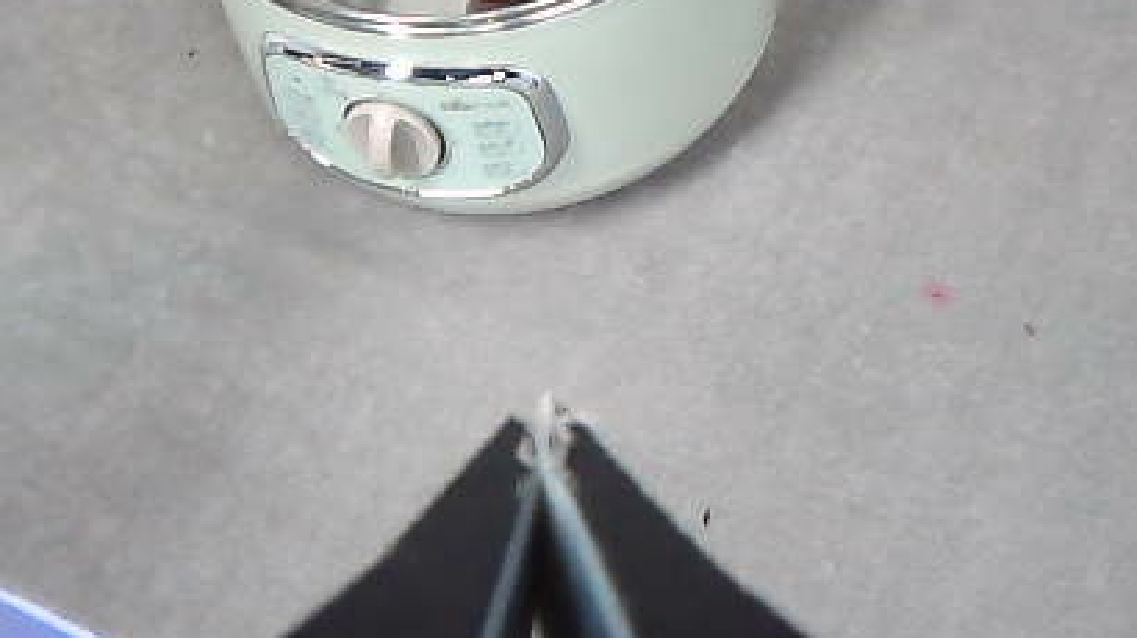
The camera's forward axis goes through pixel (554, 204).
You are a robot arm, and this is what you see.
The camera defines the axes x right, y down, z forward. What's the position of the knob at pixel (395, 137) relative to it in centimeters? [-6.0, -2.5, 46.7]
